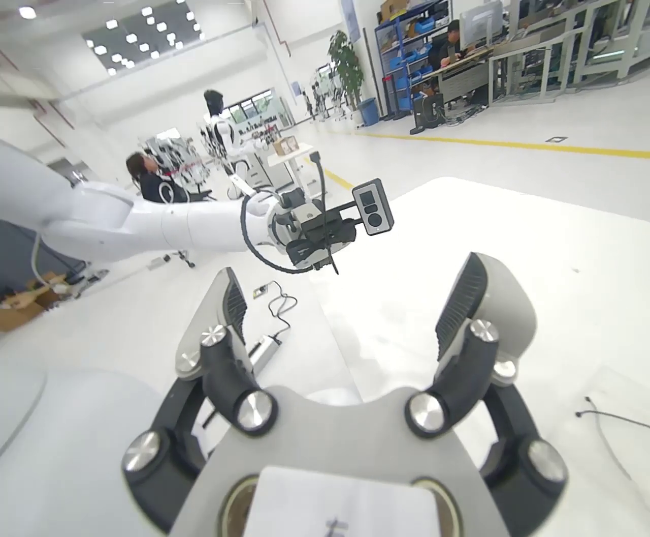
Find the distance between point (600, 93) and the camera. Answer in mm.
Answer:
Around 2473 millimetres
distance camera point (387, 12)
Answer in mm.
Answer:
Around 3904 millimetres
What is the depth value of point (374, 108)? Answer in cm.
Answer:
Around 489 centimetres
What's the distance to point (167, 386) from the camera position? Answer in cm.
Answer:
Around 137 centimetres
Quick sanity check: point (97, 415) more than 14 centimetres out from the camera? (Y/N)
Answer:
Y
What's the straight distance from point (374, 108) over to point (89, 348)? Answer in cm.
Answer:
Around 570 centimetres
